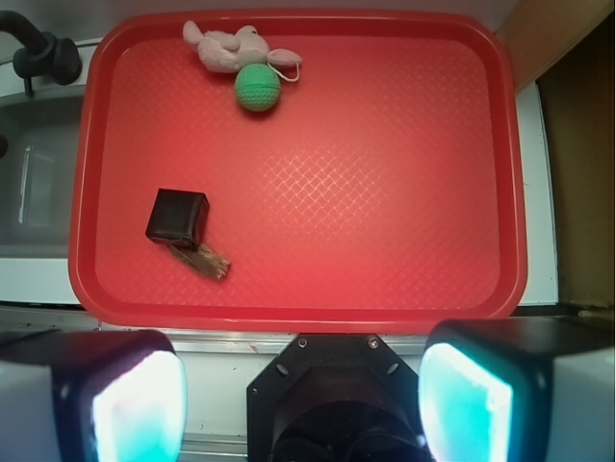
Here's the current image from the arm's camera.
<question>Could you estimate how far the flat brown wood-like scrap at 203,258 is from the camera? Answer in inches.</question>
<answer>It's roughly 11.2 inches from the lens.</answer>
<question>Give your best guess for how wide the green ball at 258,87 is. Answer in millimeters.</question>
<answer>Looks like 42 millimeters.</answer>
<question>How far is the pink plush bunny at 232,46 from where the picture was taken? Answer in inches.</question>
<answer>I'd say 11.4 inches.</answer>
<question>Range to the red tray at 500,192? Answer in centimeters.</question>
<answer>That's 29.3 centimeters.</answer>
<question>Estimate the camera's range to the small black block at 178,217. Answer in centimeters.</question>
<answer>Depth: 27.2 centimeters.</answer>
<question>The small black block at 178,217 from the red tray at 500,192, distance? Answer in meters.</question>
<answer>About 0.298 meters.</answer>
